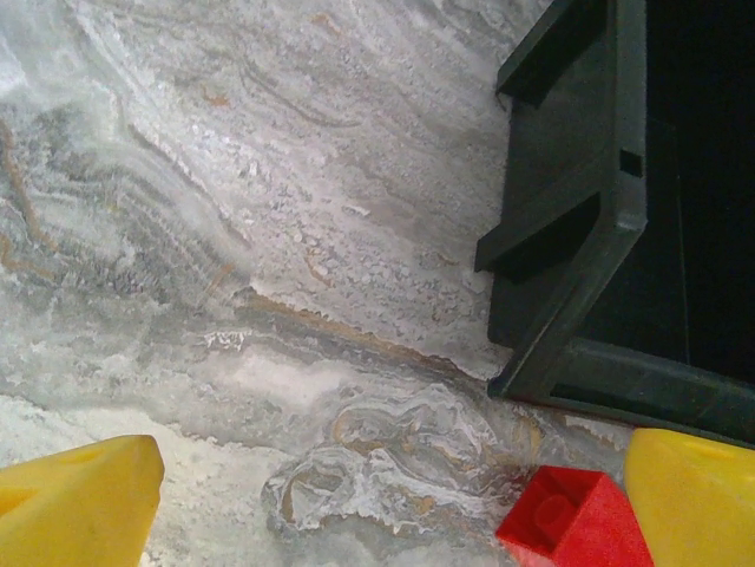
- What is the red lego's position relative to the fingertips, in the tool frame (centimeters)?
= right by 5.5; down by 5.1; forward by 2.5
